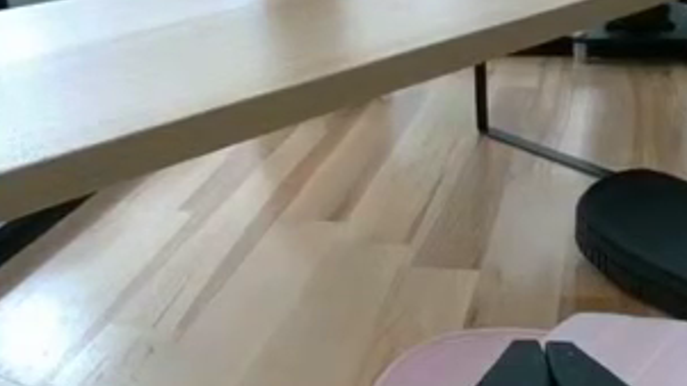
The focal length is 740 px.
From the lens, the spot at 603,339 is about 0.257 metres away.
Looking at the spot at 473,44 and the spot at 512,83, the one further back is the spot at 512,83.
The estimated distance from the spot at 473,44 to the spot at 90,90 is 0.121 metres.
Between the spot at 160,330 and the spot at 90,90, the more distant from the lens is the spot at 160,330.
